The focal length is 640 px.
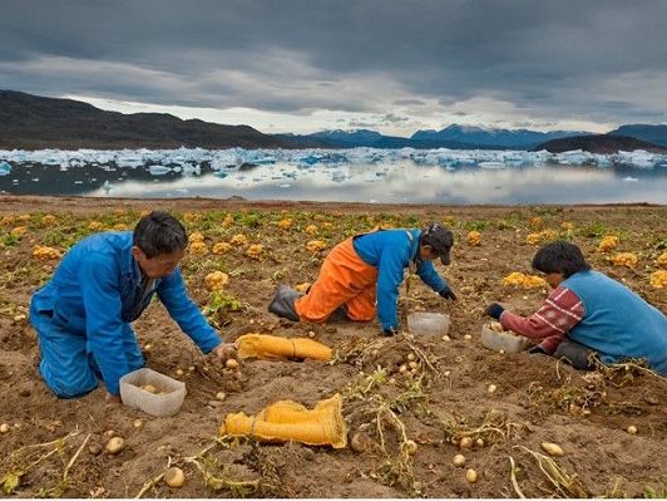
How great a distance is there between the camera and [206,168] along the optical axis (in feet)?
199

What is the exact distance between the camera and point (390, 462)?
11.5ft

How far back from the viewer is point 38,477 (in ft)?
11.8

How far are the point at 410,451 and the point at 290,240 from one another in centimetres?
747

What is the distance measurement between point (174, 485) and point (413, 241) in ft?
10.9

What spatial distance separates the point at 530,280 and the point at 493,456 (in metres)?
4.48

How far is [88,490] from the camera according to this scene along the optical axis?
137 inches

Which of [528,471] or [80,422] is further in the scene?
[80,422]

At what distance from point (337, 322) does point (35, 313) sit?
287 centimetres

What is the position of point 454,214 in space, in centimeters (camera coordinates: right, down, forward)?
(401, -120, 2113)

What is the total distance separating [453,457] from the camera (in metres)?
3.72

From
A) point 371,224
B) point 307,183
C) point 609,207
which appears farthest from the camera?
point 307,183

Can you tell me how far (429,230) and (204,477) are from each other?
3.31m

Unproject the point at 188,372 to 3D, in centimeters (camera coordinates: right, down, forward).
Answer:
(-112, 94, 497)

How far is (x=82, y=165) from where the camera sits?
56.5 m

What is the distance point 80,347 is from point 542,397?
3.30 metres

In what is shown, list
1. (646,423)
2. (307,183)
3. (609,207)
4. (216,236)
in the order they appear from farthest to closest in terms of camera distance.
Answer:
(307,183) > (609,207) > (216,236) > (646,423)

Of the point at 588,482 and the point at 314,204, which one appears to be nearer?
the point at 588,482

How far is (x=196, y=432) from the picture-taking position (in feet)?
13.0

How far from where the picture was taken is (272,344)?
5403mm

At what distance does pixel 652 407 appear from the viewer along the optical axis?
4.25 m

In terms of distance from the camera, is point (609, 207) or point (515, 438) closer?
point (515, 438)

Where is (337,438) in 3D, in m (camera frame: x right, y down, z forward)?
(0.03, 1.10, 3.73)
